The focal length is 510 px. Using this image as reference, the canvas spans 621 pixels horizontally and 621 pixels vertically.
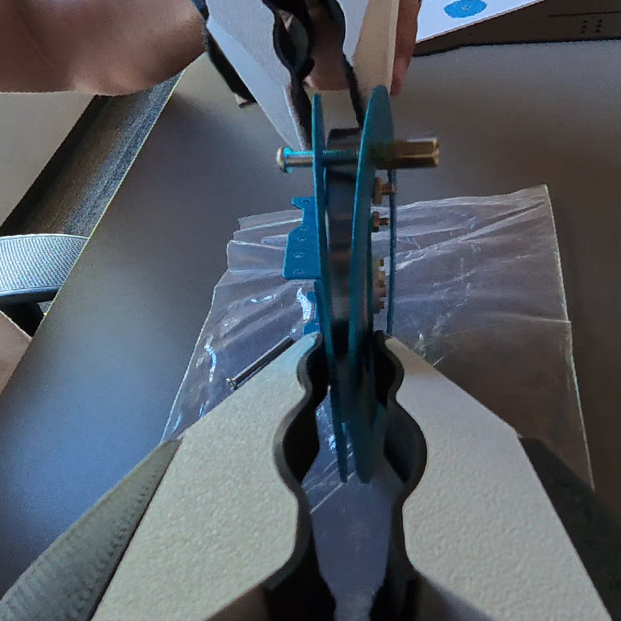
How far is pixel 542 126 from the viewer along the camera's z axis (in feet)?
1.06

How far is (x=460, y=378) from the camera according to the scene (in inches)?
8.23

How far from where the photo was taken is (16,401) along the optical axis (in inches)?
10.57

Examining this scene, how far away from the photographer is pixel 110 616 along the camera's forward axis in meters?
0.06

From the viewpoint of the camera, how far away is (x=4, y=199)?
196.5 cm

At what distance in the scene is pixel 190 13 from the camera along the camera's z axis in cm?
37.1

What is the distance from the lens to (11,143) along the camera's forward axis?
2033mm

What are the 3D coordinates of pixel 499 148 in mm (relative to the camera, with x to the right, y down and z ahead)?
(116, -92, 318)

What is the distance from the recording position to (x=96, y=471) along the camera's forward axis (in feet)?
0.73

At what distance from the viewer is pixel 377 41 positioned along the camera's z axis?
0.594 feet
